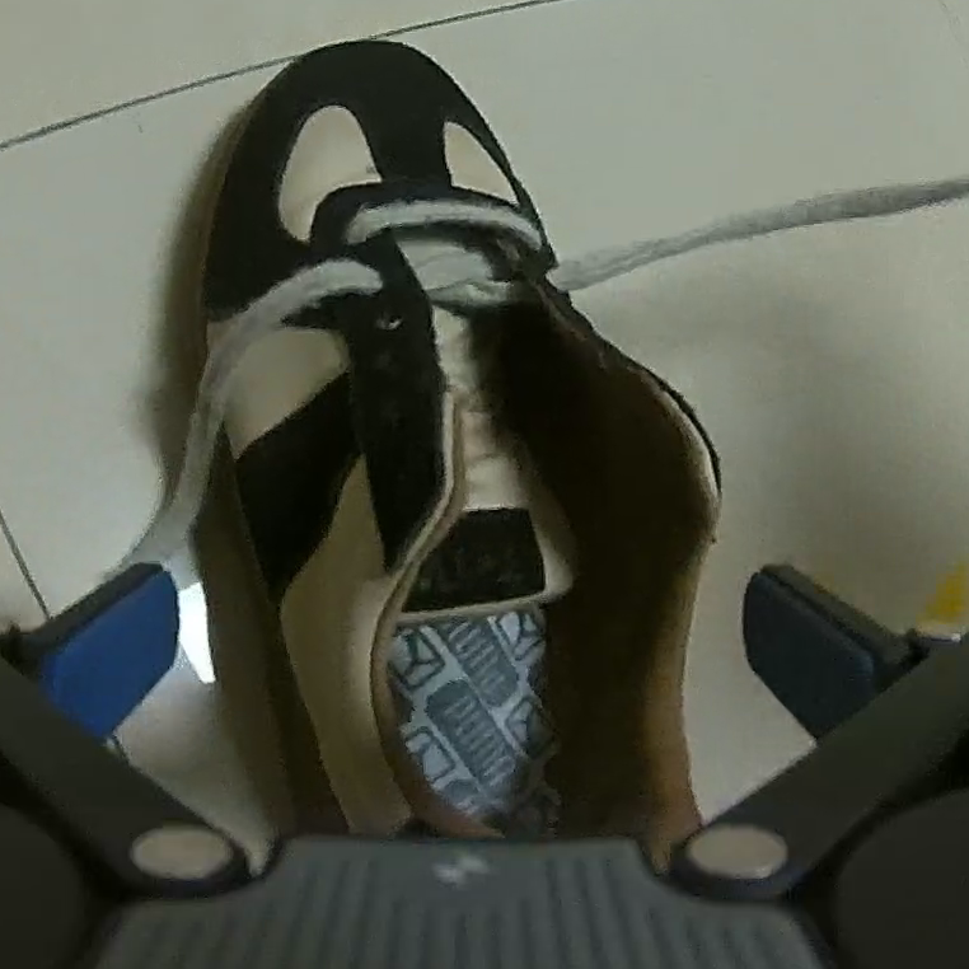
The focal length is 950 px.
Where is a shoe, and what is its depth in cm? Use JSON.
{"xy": [415, 439], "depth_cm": 19.1}
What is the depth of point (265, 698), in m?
0.238
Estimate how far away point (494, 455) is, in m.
0.225
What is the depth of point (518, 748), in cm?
21.5
